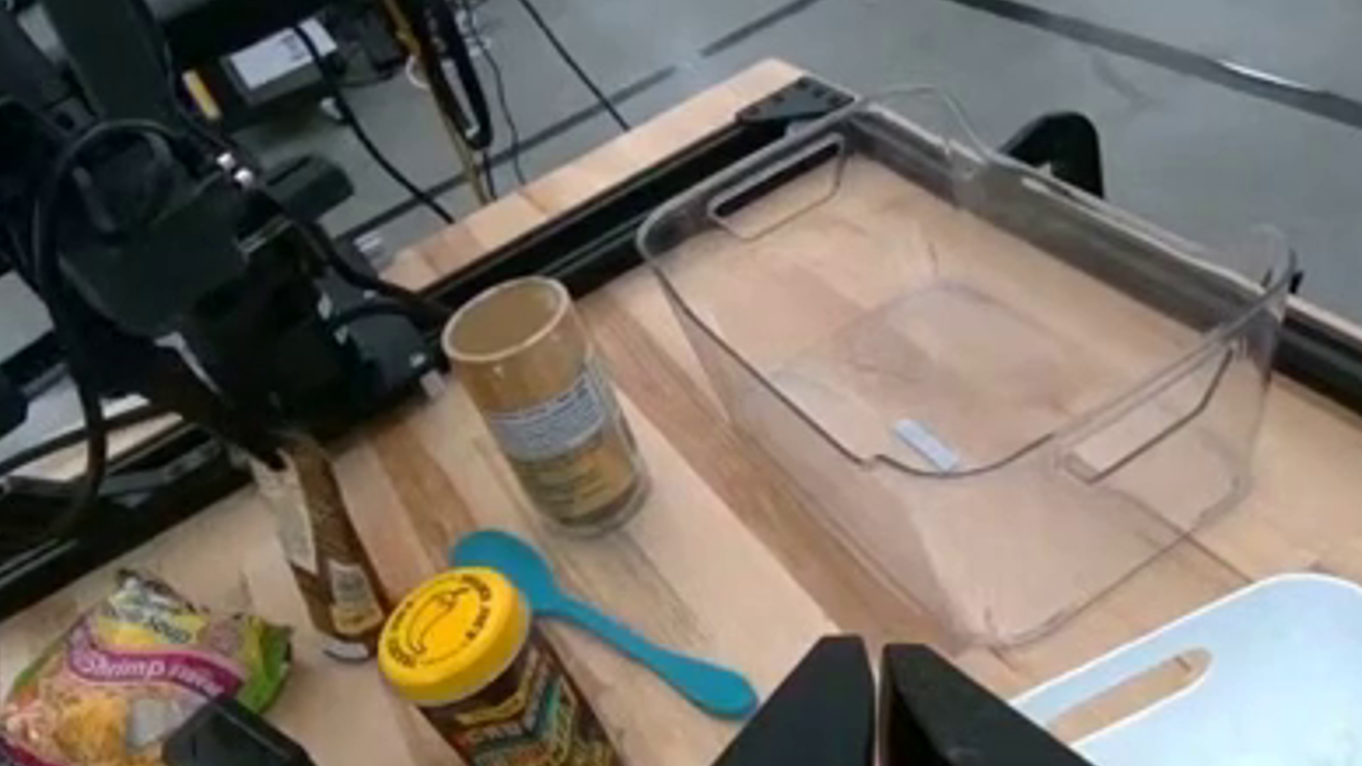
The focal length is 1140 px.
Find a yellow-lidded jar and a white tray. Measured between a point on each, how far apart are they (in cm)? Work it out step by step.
Yellow-lidded jar: at (470, 662), depth: about 35.8 cm
White tray: at (1335, 757), depth: about 36.0 cm
Offset in the image plane: about 27.5 cm
Depth offset = 36.0 - 35.8 = 0.2 cm
Total distance = sqrt(offset in the image plane^2 + depth offset^2) = sqrt(27.5^2 + 0.2^2) = 27.5 cm
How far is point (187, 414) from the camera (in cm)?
44.6
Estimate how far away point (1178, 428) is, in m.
0.40
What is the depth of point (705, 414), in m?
0.59
